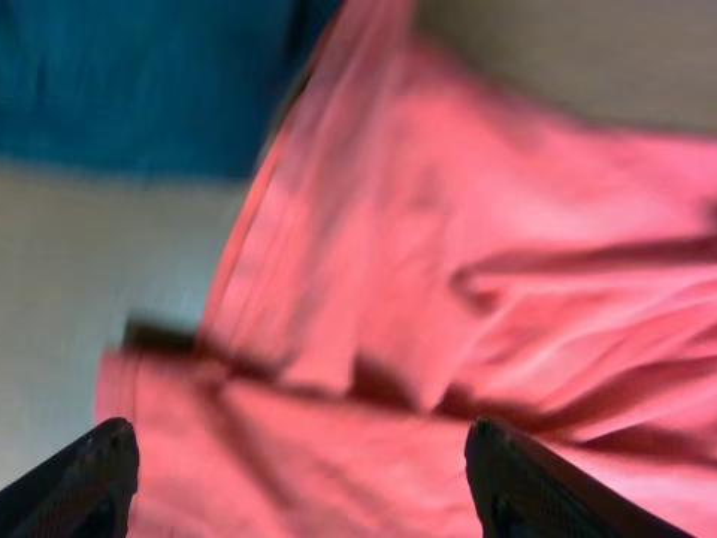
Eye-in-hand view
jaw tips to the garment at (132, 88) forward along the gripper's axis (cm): 9.8
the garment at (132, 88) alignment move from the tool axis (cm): 5.6 left, 5.6 up
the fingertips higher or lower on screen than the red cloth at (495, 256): lower
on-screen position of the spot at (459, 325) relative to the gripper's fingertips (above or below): above
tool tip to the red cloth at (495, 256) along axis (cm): 14.7
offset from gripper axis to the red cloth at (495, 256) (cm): 9.4 right, 2.7 down
